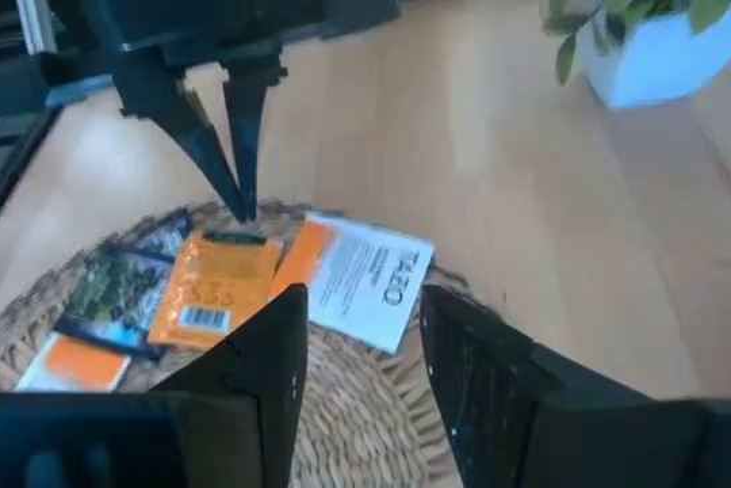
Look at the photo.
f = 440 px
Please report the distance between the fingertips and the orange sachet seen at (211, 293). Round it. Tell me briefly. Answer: About 7 inches straight-line.
